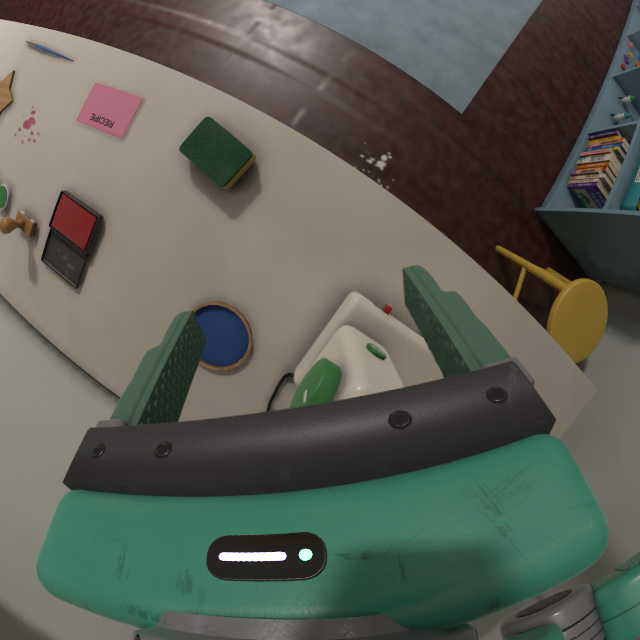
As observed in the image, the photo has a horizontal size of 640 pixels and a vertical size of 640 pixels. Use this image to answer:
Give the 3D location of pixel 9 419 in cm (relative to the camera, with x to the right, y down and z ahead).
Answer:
(-49.3, 15.8, 32.8)

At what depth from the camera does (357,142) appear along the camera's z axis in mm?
1079

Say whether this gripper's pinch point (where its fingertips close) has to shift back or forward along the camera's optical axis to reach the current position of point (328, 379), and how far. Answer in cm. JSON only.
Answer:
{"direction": "forward", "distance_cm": 13.6}

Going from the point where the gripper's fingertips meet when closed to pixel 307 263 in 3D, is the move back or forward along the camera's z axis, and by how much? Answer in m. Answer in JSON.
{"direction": "forward", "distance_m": 0.310}

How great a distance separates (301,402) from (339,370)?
47 mm

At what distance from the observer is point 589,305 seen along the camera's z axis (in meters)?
0.801

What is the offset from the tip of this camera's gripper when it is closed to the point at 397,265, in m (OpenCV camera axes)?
(0.124, -0.074, 0.310)

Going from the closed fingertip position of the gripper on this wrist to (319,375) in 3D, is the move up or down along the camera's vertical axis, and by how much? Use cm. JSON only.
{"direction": "down", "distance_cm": 5.8}

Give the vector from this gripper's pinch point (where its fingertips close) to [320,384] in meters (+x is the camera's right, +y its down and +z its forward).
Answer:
(0.011, 0.064, 0.131)

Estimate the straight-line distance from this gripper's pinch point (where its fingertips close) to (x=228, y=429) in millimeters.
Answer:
93

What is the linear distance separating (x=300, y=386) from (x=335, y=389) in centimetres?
5.9

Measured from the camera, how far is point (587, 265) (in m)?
1.129

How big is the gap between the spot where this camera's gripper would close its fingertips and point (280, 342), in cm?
35.1

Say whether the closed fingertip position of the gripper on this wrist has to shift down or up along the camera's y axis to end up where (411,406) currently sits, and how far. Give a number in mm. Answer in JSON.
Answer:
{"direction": "down", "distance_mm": 24}

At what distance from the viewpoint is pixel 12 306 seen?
493 mm

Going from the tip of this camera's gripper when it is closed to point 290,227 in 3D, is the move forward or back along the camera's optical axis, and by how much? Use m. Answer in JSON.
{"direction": "forward", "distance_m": 0.294}

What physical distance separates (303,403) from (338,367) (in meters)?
0.050

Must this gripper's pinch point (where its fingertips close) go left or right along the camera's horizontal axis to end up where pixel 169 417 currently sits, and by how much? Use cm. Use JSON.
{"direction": "left", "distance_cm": 4.5}

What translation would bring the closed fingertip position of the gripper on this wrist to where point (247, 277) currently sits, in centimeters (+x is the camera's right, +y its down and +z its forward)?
(-9.7, -5.6, 31.5)

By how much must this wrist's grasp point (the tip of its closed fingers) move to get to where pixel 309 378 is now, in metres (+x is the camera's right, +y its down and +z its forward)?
(0.000, 0.065, 0.169)
